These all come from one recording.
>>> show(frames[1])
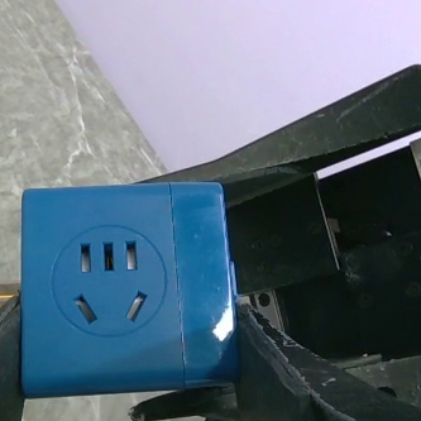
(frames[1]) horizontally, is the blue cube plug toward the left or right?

Left

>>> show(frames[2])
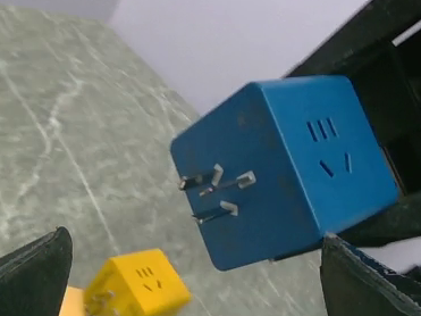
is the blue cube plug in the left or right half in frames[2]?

Right

